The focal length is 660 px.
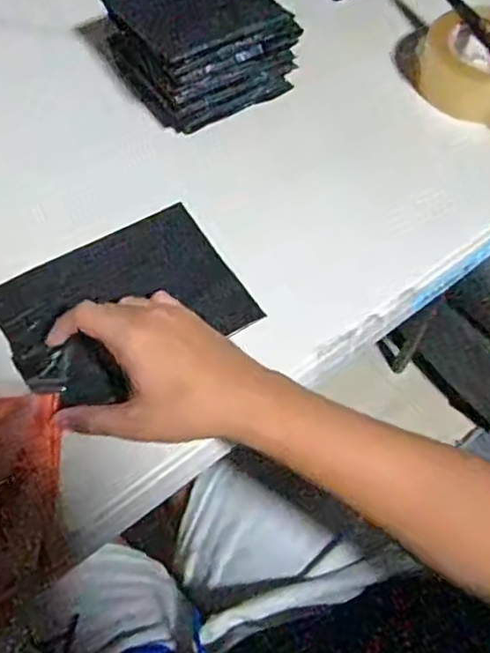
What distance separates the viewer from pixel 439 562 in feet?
1.437

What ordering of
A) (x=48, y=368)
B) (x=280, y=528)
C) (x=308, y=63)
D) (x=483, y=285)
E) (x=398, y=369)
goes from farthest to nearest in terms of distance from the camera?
(x=398, y=369) → (x=483, y=285) → (x=308, y=63) → (x=280, y=528) → (x=48, y=368)

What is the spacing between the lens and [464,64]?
25.15 inches

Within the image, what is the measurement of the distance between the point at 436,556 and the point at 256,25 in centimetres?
45.5

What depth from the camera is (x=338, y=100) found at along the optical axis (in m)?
0.796

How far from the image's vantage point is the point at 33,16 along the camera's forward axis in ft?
2.353

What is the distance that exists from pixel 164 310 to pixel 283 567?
10.87 inches

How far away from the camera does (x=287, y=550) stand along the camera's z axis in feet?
2.008

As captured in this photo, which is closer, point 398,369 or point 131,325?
point 131,325

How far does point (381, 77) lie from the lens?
0.777m

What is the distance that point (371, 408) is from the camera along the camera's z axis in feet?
4.549

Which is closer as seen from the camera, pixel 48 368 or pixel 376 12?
pixel 48 368

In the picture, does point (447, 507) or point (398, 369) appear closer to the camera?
point (447, 507)

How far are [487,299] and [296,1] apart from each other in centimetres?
58.6

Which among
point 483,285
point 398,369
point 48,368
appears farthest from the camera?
point 398,369

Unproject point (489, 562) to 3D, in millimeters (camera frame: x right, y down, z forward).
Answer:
(153, 147, 436)

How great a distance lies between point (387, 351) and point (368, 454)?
0.915 meters

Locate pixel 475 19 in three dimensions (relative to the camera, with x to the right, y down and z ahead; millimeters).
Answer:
(225, -300, 635)

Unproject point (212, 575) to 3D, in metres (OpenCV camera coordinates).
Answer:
(-0.030, 0.224, 0.621)

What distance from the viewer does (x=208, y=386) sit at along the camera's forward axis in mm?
436

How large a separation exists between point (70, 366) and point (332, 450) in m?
0.202

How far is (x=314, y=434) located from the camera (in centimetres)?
44.2

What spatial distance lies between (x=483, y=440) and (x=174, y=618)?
859 millimetres
